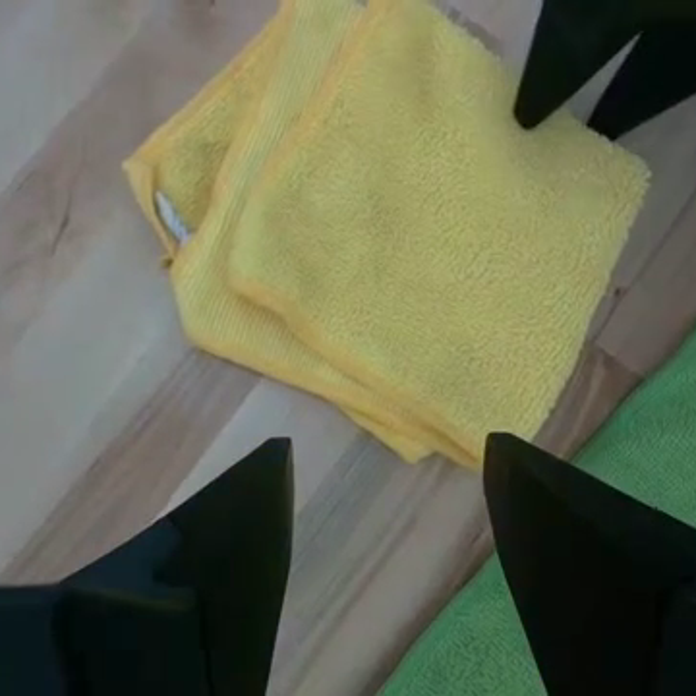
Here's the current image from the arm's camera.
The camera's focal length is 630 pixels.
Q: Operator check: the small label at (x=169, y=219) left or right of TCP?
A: left
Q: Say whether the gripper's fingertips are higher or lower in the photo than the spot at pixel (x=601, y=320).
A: lower
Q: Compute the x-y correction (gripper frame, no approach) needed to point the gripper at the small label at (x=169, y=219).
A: left: 3.0 in; up: 0.8 in
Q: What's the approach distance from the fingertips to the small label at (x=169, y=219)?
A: 6.3 in
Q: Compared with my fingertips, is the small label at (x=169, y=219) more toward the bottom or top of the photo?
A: top
